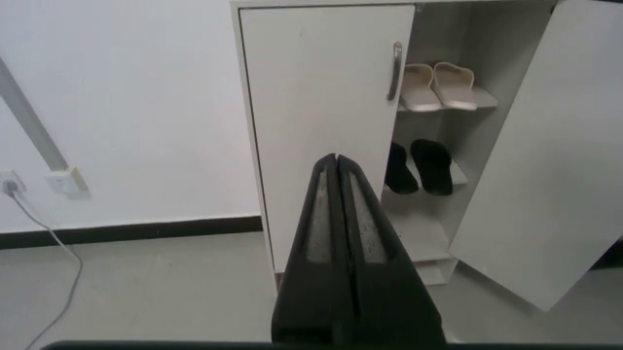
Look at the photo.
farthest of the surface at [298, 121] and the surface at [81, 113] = surface at [81, 113]
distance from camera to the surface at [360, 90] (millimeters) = 485
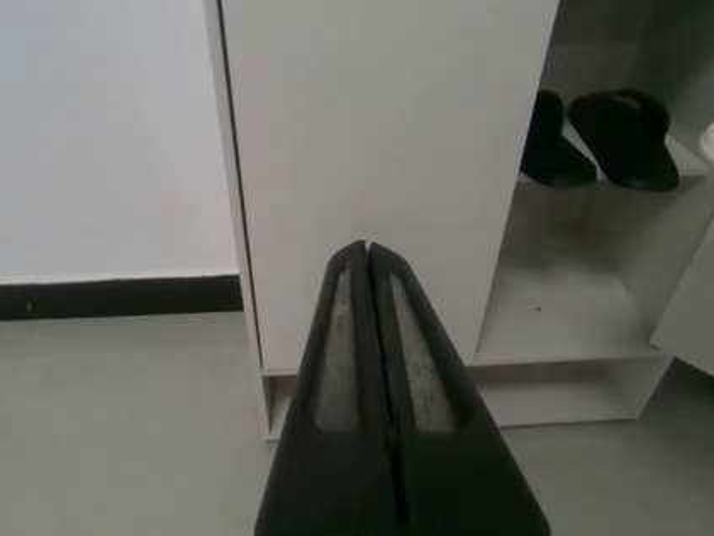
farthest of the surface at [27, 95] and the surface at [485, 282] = surface at [27, 95]
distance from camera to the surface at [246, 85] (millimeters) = 397
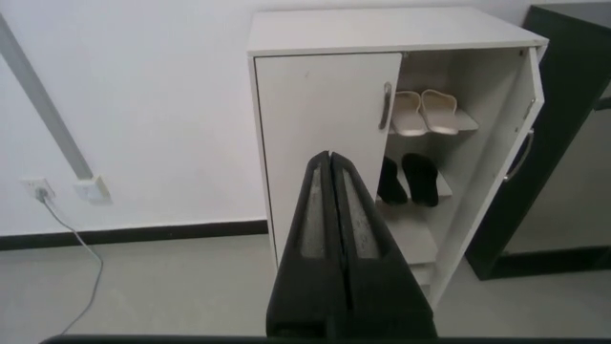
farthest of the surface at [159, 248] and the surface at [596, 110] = surface at [159, 248]
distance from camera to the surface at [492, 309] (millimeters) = 917
